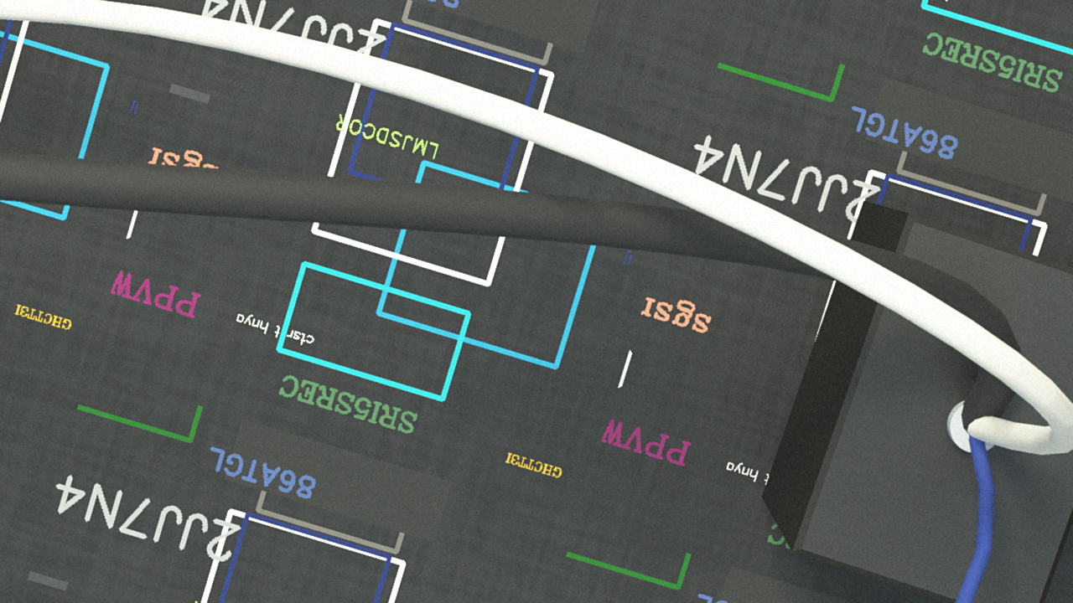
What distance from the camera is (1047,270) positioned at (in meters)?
0.676

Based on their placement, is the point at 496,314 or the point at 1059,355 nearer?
the point at 1059,355

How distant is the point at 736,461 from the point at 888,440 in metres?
0.110

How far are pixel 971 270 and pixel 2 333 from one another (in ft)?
1.074

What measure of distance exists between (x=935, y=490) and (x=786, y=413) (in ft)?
0.352

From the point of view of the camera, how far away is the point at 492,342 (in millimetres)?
780

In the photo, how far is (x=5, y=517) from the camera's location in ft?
2.578

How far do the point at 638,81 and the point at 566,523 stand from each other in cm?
15.2

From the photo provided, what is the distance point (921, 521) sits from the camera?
2.237 ft

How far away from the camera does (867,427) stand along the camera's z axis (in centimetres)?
68.0

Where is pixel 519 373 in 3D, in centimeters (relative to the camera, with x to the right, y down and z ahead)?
(-0.6, 2.4, 78.1)

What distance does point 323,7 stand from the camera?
30.35 inches

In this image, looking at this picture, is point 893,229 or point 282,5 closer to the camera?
point 893,229

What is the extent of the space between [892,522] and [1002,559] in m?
0.035

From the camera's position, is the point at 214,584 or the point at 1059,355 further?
the point at 214,584

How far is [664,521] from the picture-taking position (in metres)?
0.785

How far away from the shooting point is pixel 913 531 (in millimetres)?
682

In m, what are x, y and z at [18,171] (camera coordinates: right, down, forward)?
(-0.122, -0.031, 0.543)

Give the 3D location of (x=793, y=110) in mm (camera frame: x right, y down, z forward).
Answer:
(86, -64, 773)

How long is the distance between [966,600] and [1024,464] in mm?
73

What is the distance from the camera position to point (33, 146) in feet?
2.544
